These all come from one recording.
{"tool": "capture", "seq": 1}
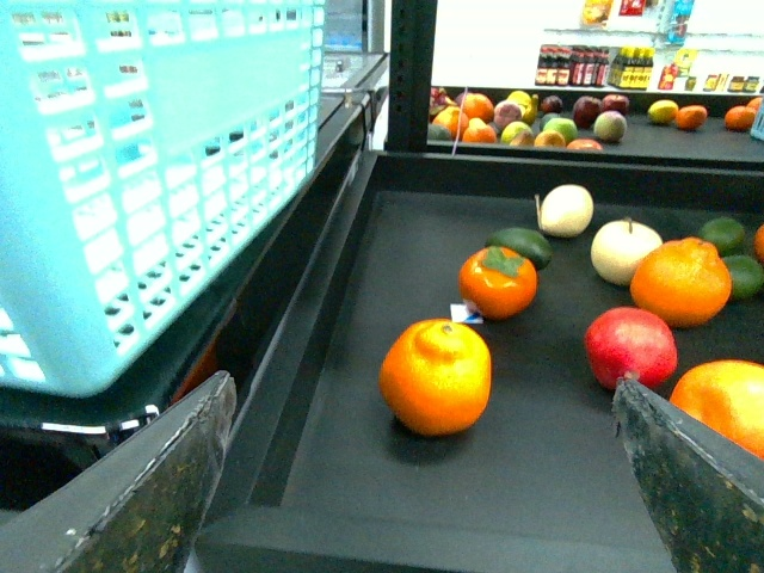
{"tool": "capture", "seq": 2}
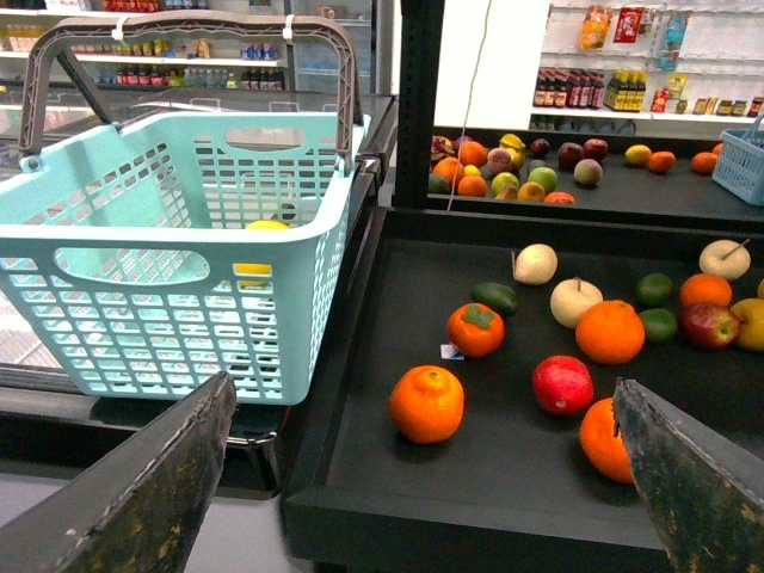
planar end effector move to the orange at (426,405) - 0.043 m to the right, 0.307 m down
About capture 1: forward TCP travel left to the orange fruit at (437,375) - 0.224 m
